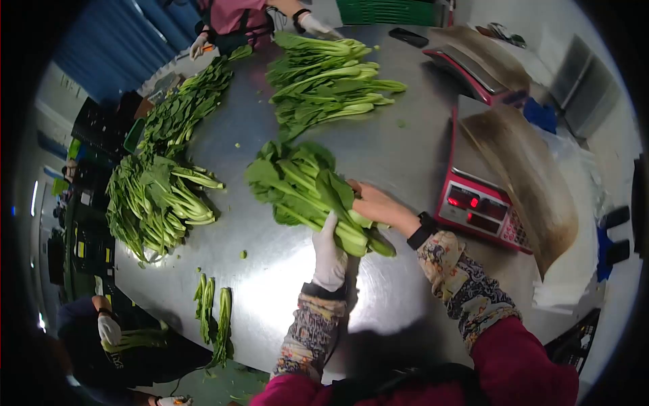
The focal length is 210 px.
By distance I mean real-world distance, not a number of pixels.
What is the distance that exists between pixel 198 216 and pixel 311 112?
0.429 metres

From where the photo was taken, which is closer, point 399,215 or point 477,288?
point 477,288

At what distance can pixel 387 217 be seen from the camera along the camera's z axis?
32.8cm

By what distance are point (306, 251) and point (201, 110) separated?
727 millimetres

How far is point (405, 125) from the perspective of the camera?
49.6cm

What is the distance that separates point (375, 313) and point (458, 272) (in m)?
0.205

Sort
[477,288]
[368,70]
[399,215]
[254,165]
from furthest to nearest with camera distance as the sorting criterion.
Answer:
[368,70] → [254,165] → [399,215] → [477,288]

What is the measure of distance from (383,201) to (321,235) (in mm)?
123

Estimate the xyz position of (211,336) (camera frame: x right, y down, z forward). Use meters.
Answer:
(-0.345, 0.375, 0.436)

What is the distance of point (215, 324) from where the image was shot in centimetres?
44.5

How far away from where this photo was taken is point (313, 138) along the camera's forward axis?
0.550 m

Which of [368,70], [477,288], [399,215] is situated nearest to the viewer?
[477,288]

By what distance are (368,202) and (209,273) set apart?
1.593 ft

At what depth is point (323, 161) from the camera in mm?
490

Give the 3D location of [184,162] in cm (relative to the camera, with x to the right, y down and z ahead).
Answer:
(-53.1, -15.8, 60.4)

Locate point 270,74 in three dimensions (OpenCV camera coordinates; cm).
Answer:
(-17.3, -37.5, 48.9)

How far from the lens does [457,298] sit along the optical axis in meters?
0.239

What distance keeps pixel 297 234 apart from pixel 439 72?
691 millimetres

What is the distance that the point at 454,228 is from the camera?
0.391 m

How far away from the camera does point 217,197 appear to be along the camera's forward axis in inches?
22.53

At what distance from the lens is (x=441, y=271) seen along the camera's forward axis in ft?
0.846

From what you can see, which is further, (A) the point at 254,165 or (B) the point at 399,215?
(A) the point at 254,165
